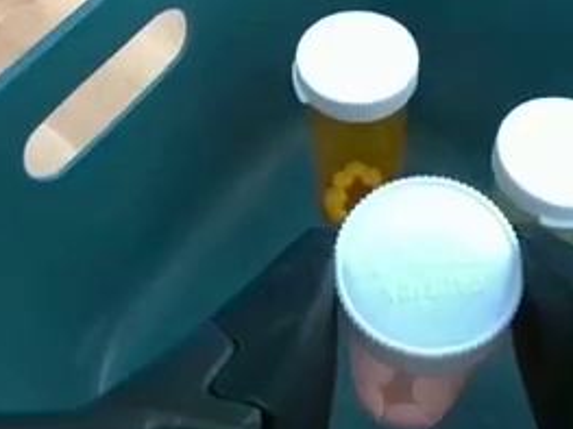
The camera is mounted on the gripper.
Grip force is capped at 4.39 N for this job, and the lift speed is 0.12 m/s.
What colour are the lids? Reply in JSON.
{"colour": "white"}
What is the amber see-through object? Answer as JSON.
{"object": "pill bottle"}
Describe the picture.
A dark gripper holds a white-capped pill bottle in a teal bin, with two more capped bottles nearby.
I want the one farther from the camera, pixel (x=515, y=192) or the white-capped medicine bottle located at (x=425, y=277).
Pixel (x=515, y=192)
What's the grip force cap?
4.39 N
